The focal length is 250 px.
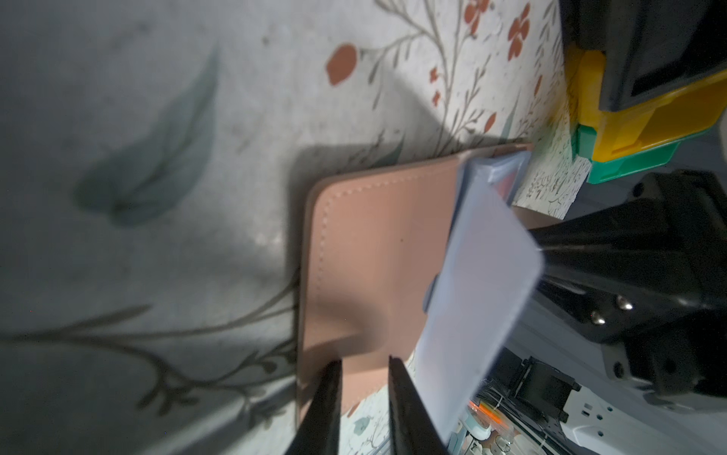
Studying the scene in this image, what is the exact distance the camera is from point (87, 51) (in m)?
0.028

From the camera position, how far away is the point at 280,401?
0.084 meters

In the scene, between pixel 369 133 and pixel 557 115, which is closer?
pixel 369 133

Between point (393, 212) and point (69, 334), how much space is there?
6.8cm

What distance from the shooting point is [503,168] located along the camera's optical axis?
110 millimetres

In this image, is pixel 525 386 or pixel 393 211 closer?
pixel 393 211

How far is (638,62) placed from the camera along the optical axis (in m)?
0.103

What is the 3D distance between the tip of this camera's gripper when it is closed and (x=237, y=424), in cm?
4.1

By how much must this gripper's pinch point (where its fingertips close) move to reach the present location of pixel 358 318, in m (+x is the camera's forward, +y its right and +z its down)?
(-0.008, -0.001, -0.022)

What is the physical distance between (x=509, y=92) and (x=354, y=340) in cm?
11.5

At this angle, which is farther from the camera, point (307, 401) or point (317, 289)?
point (307, 401)

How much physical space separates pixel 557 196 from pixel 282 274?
427mm

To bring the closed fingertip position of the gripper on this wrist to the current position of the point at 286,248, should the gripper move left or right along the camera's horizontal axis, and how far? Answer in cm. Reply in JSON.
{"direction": "left", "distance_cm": 1.7}

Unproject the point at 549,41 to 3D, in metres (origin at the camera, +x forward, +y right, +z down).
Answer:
(0.118, 0.086, -0.081)

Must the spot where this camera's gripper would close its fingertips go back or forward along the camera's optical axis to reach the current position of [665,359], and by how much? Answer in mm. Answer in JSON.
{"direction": "forward", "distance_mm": 26}

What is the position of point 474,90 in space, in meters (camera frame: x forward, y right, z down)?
(0.089, 0.039, -0.045)

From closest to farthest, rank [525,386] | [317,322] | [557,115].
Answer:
1. [317,322]
2. [557,115]
3. [525,386]

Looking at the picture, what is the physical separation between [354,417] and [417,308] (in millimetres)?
76

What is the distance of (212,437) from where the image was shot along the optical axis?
0.069m

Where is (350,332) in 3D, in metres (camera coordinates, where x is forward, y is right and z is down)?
(0.087, -0.004, 0.033)

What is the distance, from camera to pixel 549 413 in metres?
0.375

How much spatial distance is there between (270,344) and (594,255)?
0.148 metres

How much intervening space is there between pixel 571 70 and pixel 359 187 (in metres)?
0.184

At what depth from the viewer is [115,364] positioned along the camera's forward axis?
1.72 inches

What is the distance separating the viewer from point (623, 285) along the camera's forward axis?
0.367 feet

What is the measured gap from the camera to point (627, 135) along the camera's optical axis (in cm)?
18.8

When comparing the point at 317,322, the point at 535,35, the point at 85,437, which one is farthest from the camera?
the point at 535,35
